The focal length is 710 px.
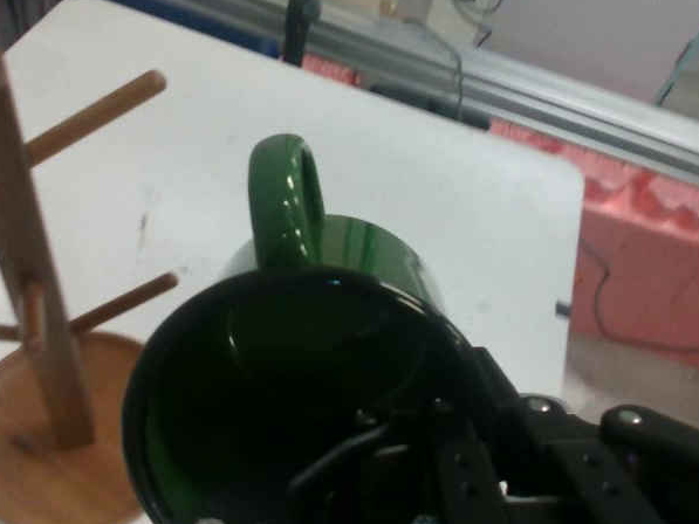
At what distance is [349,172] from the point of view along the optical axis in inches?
28.13

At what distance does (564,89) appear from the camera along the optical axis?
98.0 centimetres

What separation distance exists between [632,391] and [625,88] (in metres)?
0.65

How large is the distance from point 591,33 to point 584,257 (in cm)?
38.7

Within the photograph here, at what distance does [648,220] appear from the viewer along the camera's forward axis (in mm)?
1166

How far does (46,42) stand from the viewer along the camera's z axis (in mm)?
740

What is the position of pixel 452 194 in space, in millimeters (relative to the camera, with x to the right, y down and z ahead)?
(105, -69, 725)

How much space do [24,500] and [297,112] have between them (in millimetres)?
457

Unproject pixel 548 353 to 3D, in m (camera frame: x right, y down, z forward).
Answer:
(0.173, 0.080, 0.622)

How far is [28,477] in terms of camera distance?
467mm

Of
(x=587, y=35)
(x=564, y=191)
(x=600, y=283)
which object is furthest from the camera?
(x=600, y=283)

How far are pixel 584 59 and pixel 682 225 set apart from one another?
0.31m

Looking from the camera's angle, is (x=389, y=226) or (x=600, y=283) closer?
(x=389, y=226)

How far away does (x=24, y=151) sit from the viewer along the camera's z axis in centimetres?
28.0

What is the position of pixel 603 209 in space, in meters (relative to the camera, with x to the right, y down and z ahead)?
(0.416, -0.086, 1.171)

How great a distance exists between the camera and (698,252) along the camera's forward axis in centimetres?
118.0

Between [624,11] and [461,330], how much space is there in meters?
0.69

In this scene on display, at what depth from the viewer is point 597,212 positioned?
1.17 meters

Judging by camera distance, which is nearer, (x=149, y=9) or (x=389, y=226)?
(x=389, y=226)

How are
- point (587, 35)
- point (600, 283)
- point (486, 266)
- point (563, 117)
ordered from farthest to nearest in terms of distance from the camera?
1. point (600, 283)
2. point (587, 35)
3. point (563, 117)
4. point (486, 266)

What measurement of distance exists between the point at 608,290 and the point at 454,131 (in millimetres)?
675

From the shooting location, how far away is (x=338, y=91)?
2.591 feet

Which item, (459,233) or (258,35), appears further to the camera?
(258,35)
